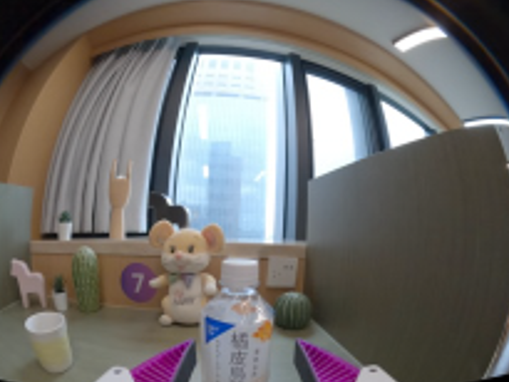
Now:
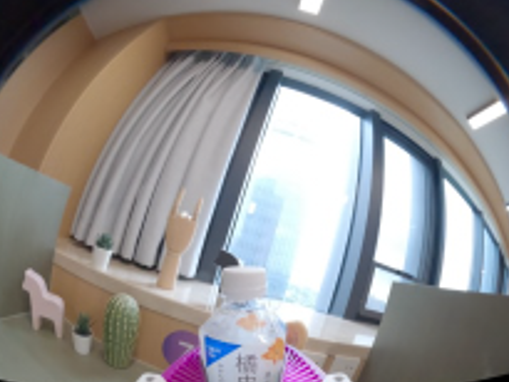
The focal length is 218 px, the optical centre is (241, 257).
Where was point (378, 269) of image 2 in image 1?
hidden
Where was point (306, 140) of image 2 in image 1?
[228, 93]
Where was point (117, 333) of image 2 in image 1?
[83, 278]
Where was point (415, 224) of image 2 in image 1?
[356, 146]
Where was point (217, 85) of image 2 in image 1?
[137, 70]
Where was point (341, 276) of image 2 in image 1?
[287, 204]
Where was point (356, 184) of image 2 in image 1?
[284, 120]
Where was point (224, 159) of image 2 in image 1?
[151, 128]
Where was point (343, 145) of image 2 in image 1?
[266, 89]
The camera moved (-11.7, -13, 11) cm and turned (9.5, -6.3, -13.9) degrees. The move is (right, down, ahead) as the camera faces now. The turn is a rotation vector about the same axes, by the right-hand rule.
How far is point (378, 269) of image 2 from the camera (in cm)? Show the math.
Match in image 1: hidden, so can't triangulate
Estimated depth ≈ 109.1 cm
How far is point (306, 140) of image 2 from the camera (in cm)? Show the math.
Match in image 1: (228, 93)
Lens distortion: too large to triangulate
Estimated depth ≈ 115.1 cm
